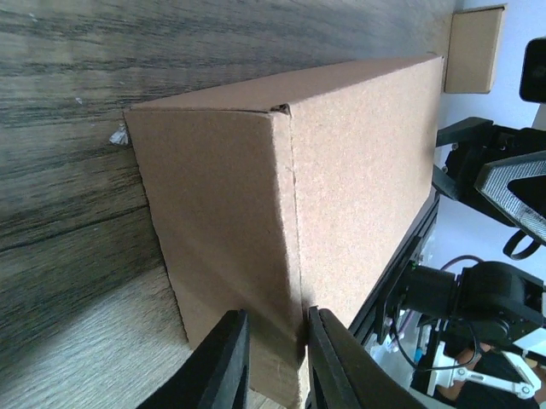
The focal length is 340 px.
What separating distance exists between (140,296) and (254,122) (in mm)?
73

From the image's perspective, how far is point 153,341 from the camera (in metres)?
0.115

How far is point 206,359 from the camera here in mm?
65

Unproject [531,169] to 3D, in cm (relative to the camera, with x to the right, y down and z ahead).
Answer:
(14.1, -2.1, 18.2)

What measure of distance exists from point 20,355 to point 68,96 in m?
0.064

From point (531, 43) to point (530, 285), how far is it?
0.279m

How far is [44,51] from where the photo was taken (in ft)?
0.242

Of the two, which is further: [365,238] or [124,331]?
[365,238]

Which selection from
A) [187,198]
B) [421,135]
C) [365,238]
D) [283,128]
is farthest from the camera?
[421,135]

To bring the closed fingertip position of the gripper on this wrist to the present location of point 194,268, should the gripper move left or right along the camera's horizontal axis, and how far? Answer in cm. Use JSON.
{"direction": "left", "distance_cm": 2.6}

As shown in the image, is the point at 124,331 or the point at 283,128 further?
the point at 124,331

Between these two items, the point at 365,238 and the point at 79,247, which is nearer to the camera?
the point at 79,247

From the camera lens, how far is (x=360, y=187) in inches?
4.41

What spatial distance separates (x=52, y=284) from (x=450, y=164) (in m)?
0.276

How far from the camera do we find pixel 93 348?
0.096m

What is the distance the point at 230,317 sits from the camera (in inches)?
3.38

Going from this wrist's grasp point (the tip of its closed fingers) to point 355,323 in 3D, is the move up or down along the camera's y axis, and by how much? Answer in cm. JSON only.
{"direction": "down", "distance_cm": 8.0}

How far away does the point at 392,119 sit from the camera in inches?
5.16

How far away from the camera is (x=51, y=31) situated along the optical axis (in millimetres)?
74

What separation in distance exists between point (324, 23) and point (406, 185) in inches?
3.76

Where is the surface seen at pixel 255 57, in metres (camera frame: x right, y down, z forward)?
(-0.008, -0.060, 0.134)

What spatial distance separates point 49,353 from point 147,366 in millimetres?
36

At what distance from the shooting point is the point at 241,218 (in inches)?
3.13

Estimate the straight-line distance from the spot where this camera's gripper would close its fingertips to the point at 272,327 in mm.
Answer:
6

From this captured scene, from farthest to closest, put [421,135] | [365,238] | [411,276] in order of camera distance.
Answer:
[411,276] > [421,135] > [365,238]

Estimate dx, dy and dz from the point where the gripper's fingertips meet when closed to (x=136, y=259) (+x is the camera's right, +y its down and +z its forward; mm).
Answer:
(-44, -19, 8)

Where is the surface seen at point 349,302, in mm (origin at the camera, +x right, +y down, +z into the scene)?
(26, 35, 121)
